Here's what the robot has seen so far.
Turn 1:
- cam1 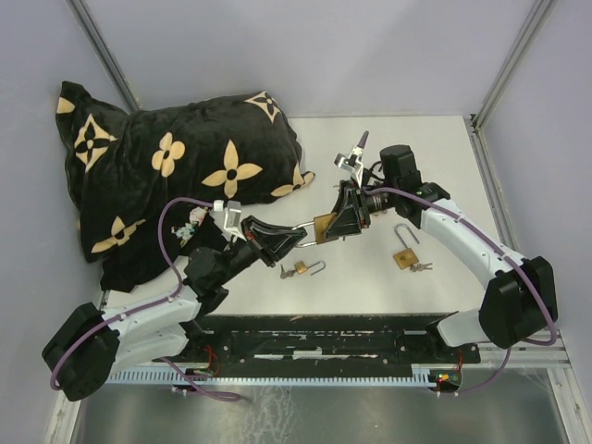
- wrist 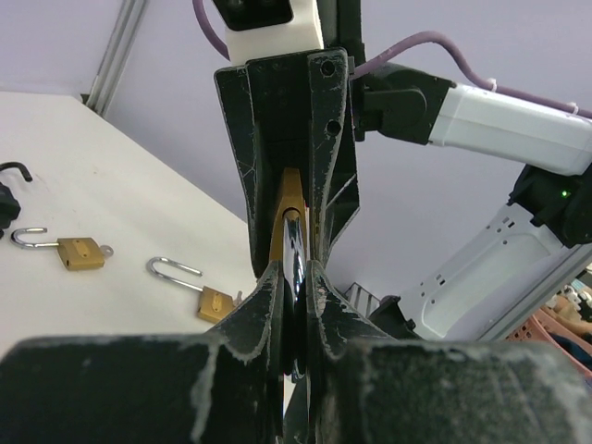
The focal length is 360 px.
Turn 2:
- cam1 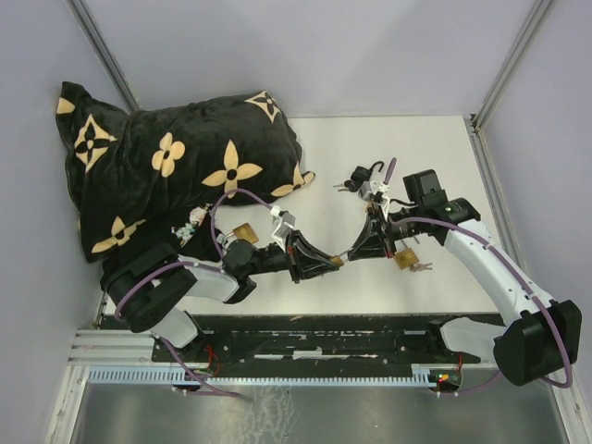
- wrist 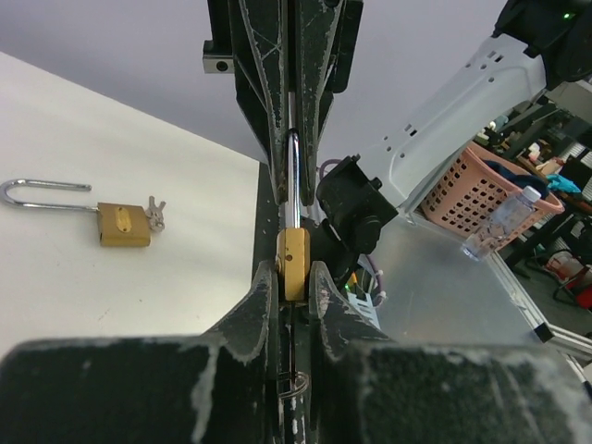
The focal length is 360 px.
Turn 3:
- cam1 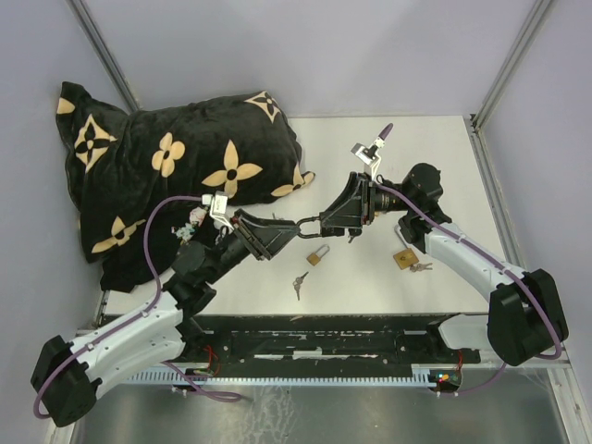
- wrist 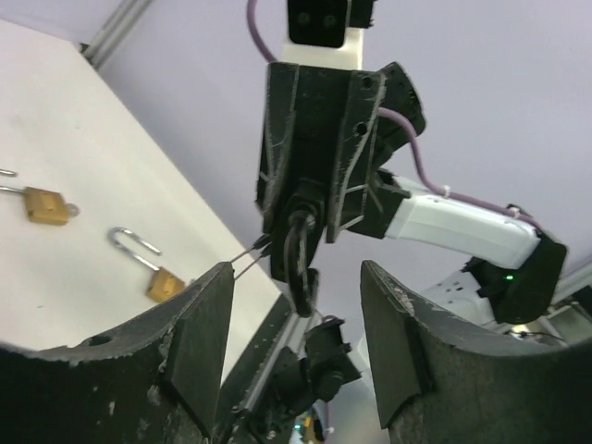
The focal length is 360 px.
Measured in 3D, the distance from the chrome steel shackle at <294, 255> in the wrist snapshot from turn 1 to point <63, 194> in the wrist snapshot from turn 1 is 52 centimeters.
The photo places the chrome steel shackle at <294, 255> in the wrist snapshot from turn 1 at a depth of 13 centimeters.
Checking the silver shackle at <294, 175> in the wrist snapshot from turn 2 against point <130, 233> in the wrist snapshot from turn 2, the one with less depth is the silver shackle at <294, 175> in the wrist snapshot from turn 2.
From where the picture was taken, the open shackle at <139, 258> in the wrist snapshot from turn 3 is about 51 centimeters away.
